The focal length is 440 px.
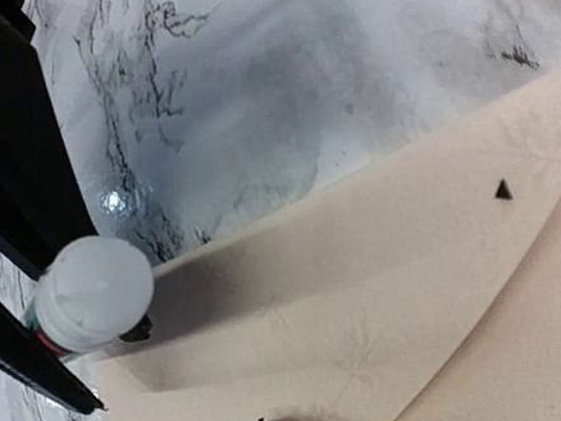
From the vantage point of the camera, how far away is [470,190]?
7.8 cm

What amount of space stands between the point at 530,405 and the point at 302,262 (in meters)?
0.056

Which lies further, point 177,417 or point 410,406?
point 177,417

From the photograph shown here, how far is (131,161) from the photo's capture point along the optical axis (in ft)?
0.459

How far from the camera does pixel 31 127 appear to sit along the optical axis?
0.081 m

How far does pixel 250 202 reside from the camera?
0.109m

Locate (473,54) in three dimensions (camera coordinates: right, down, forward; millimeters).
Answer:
(40, -32, 82)

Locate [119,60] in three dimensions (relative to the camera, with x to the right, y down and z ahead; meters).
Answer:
(-0.060, -0.057, 0.154)

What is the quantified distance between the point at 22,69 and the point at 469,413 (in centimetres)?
11.3

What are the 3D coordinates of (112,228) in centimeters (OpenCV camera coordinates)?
(-5.7, 0.6, 14.1)

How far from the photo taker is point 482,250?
0.075 meters

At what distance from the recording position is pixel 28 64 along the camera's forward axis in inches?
3.17

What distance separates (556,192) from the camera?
6.9 centimetres

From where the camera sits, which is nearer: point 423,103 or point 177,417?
point 423,103

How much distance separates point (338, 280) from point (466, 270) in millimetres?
27

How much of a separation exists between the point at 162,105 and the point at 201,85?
18 millimetres

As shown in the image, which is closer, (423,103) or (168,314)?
(423,103)

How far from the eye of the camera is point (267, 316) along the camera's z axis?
101 mm

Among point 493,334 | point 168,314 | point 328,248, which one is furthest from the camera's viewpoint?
point 168,314

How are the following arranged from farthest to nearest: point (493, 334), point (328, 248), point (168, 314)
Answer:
1. point (168, 314)
2. point (328, 248)
3. point (493, 334)

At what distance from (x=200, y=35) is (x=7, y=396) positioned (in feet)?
0.655

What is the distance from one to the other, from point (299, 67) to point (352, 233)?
0.044 m

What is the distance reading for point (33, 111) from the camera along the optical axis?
0.082m
